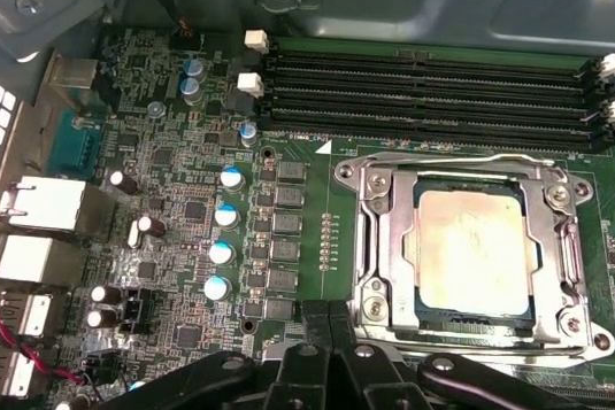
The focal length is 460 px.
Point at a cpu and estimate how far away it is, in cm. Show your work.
Position in the image: (475, 249)
Edge pixels: (407, 244), (528, 259)
Span in pixels = √((528 − 407)² + (259 − 244)²) = 122 px
Actual span ≈ 4.4 cm
Distance = focal length × actual span / span in pixels = 460 × 4.4 / 122 = 16.6 cm
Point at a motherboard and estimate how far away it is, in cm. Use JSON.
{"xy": [199, 203], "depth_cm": 17.9}
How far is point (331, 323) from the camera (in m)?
0.129
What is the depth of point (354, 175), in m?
0.182
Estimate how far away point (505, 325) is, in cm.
15.9
